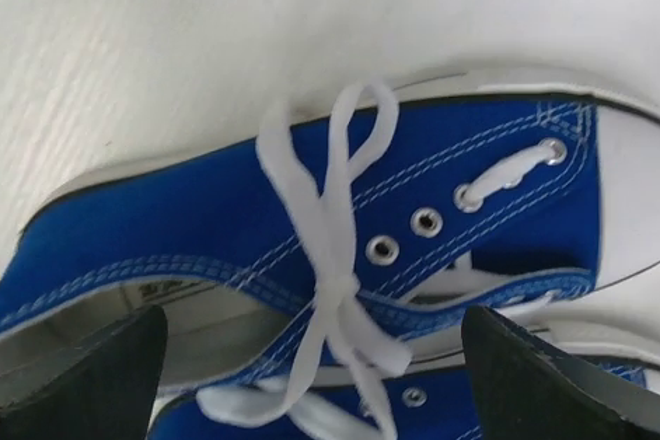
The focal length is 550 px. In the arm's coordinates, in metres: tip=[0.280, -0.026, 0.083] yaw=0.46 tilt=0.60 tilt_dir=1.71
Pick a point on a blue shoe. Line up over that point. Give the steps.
Blue shoe: pixel (514, 192)
Spot straight below the gripper: (312, 314)
Gap right in the picture ≈ 0.071 m
Gap up in the picture ≈ 0.026 m
Picture right, in the arm's axes = (cos(yaw), sin(yaw)) = (cos(0.46), sin(0.46)) = (0.896, 0.444)
Picture up, in the arm's axes = (-sin(yaw), cos(yaw)) = (-0.444, 0.896)
Move = gap right × picture right + gap up × picture up = 0.071 × (0.896, 0.444) + 0.026 × (-0.444, 0.896) = (0.052, 0.055) m
New position = tip + move = (0.280, -0.026) + (0.052, 0.055) = (0.332, 0.029) m
Length of the move = √(0.052² + 0.055²) = 0.076 m
Lined up to begin with (within 0.02 m)? 0.076 ≥ 0.02, so no
